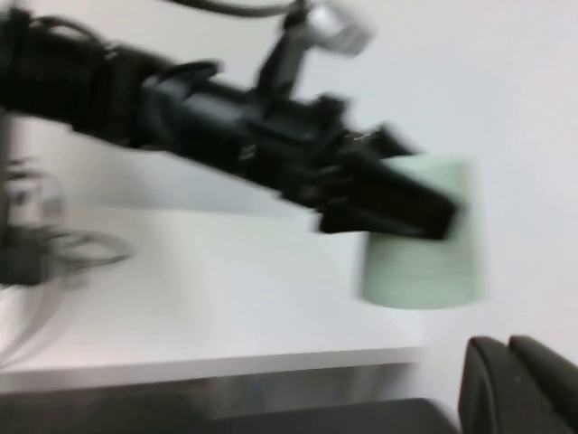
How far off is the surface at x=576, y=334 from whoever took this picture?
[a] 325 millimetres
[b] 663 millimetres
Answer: b
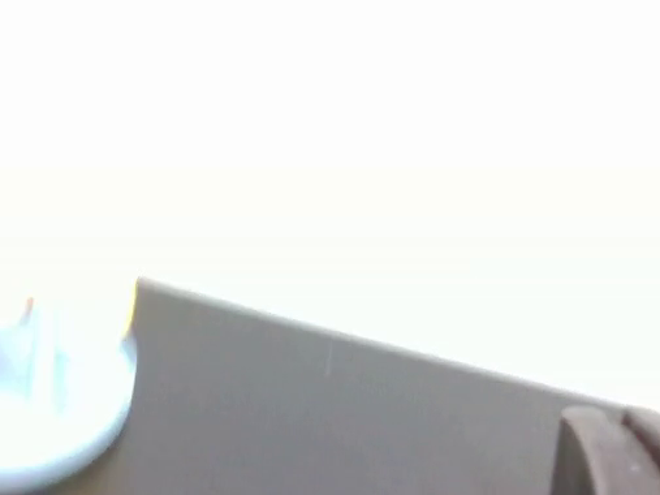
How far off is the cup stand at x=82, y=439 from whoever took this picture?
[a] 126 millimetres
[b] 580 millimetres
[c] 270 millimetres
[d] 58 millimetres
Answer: b
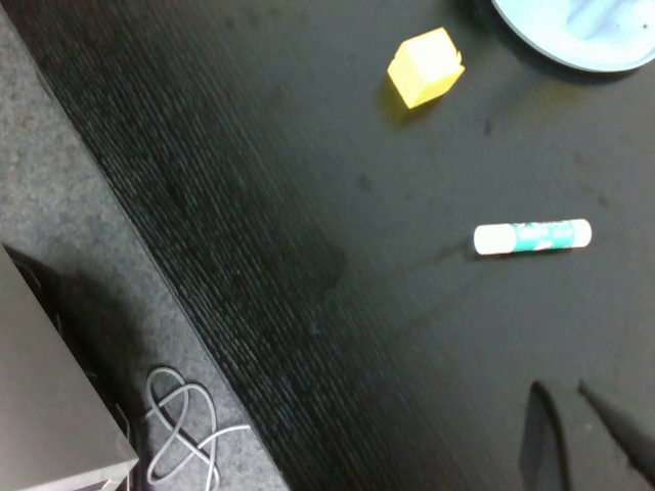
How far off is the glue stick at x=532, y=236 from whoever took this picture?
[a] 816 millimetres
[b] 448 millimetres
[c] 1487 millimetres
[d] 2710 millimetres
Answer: b
